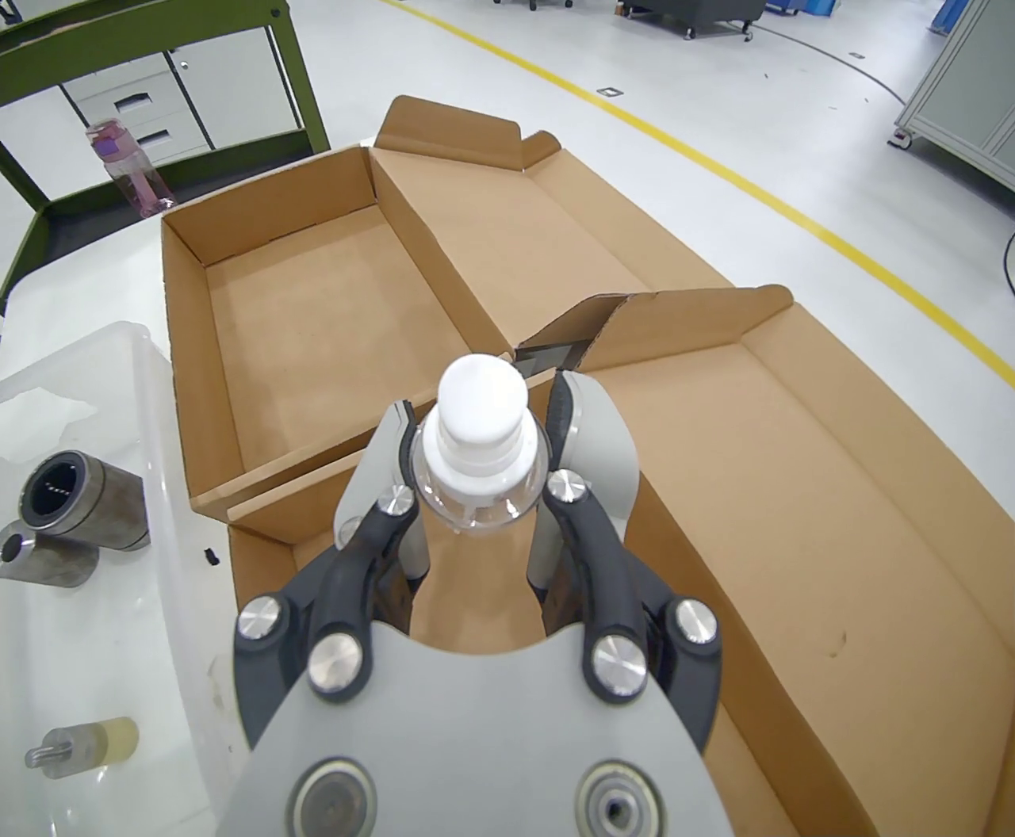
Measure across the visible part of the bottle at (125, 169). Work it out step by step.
True size ≈ 7.5 cm
Endpoints: (111, 179), (146, 156)
Size in the image = sqrt((146 - 111)^2 + (179 - 156)^2) = 42 px
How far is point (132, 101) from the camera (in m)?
1.27
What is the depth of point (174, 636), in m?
0.15
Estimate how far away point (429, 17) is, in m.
2.79
